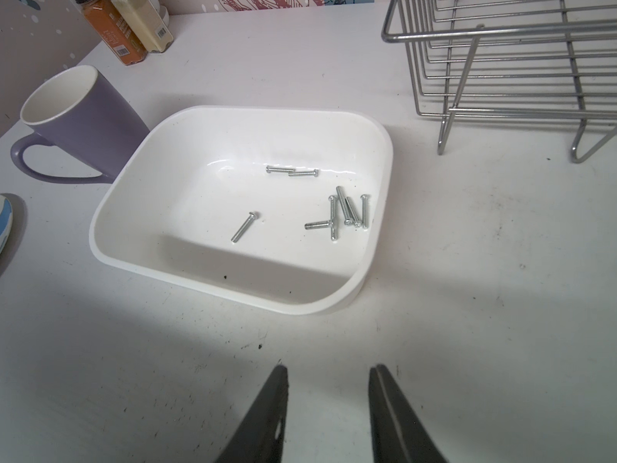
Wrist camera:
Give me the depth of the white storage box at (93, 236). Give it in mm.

about 226mm

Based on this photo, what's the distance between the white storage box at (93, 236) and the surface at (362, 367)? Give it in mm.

about 237mm

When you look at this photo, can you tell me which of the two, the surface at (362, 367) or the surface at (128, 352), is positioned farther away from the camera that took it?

the surface at (128, 352)

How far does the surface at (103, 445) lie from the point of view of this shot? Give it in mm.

about 216mm

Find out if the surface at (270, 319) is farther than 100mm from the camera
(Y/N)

Y

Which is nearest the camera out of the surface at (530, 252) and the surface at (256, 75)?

the surface at (530, 252)

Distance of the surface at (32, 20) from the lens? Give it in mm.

about 541mm

